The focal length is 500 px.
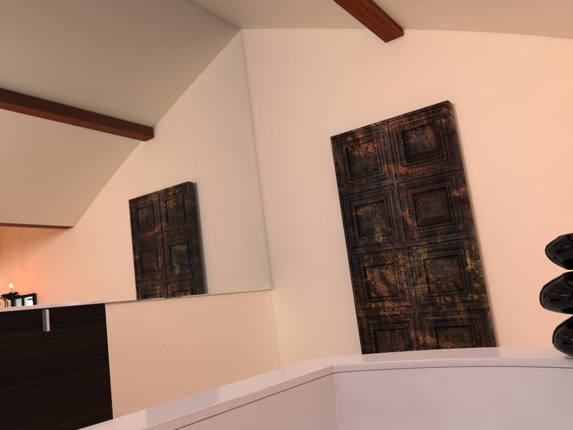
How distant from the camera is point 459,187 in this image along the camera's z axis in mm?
2258

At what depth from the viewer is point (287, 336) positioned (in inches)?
113

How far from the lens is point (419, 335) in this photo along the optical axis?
233 centimetres

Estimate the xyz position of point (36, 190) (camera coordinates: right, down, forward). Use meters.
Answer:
(-0.95, -0.17, 1.88)

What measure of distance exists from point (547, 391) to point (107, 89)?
2.10 metres

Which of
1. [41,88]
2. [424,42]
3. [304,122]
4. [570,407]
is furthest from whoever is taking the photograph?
[304,122]

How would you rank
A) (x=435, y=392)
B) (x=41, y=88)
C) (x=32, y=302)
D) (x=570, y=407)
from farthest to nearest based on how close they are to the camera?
(x=41, y=88) > (x=32, y=302) > (x=435, y=392) > (x=570, y=407)

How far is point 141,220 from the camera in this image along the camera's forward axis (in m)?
2.25

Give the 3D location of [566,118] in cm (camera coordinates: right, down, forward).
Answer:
(117, -49, 207)

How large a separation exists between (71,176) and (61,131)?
191 millimetres

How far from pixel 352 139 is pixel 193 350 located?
1.34m

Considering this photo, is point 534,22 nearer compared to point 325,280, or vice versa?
point 534,22

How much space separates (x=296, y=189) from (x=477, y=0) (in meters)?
1.31

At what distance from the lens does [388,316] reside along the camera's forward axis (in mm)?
2442

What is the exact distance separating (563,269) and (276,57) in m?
1.98

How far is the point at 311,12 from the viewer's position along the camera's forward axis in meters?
2.63

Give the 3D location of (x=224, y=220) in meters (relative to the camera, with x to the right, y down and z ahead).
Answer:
(-0.34, -0.08, 2.69)

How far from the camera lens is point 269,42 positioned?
3.07 m

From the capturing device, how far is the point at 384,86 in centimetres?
258

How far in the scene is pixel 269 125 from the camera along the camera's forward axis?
3012 mm

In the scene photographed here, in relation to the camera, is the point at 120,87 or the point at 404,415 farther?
the point at 120,87

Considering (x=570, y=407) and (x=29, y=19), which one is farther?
(x=29, y=19)

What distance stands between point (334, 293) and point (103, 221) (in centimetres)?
125
